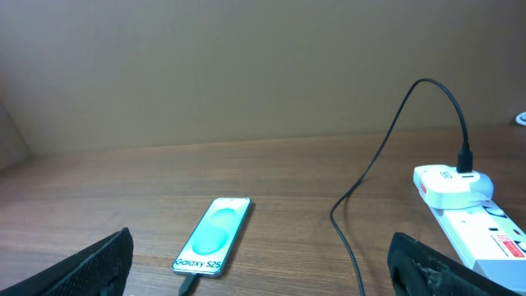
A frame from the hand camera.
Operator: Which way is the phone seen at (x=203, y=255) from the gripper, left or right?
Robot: left
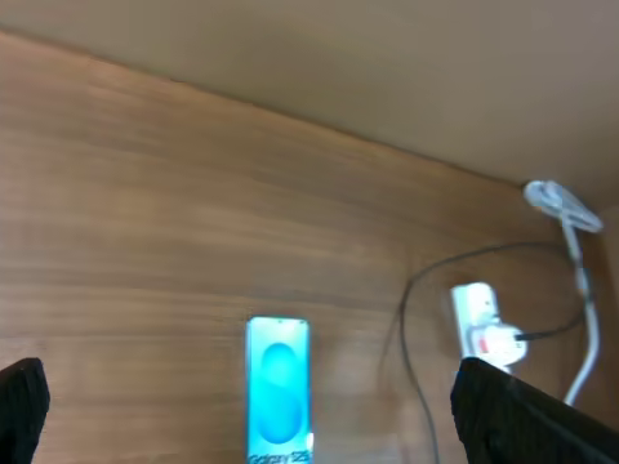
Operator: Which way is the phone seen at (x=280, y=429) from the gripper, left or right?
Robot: right
